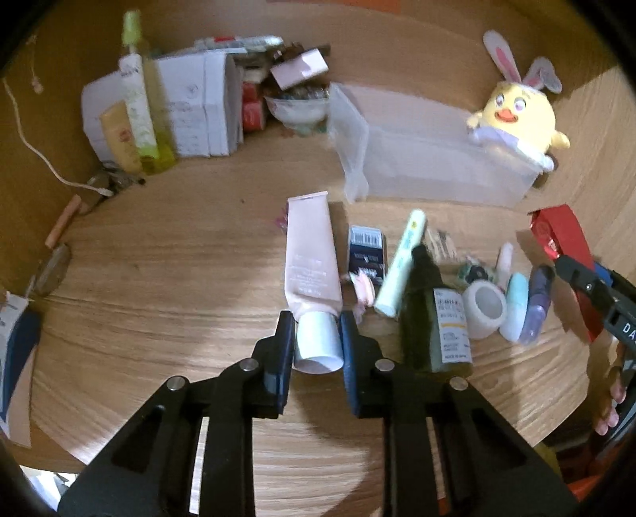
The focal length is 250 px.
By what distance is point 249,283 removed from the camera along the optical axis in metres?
0.165

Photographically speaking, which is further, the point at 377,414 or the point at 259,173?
the point at 259,173

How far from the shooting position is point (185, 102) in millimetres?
205

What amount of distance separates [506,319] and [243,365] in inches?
7.30

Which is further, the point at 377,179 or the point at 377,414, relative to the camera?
the point at 377,179

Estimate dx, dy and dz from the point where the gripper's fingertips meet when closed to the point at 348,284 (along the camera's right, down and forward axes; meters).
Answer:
(0.022, -0.016, 0.038)

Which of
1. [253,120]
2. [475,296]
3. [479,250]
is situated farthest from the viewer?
[253,120]

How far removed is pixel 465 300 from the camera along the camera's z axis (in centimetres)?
14.0

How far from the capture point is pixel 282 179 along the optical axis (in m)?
0.242

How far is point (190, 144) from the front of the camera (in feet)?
0.824

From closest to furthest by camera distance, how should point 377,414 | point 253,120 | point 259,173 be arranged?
point 377,414 → point 259,173 → point 253,120

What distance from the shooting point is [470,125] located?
0.996 feet

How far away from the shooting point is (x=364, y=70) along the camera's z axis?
0.313 metres

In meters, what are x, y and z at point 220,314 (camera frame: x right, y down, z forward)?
(-0.063, 0.037, 0.148)

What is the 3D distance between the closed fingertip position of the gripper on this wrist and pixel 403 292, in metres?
0.063

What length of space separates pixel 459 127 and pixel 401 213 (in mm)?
243

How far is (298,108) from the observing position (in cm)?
27.6

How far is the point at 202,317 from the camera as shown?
0.146 m

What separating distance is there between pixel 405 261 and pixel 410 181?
0.302ft

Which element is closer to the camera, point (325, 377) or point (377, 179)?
point (325, 377)

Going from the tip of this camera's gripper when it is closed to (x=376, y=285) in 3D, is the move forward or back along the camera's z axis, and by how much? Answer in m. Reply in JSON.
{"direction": "forward", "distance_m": 0.032}

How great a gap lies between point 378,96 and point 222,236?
0.880ft

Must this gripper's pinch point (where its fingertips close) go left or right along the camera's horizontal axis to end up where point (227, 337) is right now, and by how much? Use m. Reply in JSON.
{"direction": "left", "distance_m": 0.056}

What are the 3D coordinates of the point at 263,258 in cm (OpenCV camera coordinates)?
(-4.0, 0.1, 17.9)

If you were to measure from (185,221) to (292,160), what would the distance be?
138mm

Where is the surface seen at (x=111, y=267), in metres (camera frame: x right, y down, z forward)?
(-0.183, 0.009, 0.160)

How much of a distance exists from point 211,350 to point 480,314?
0.172m
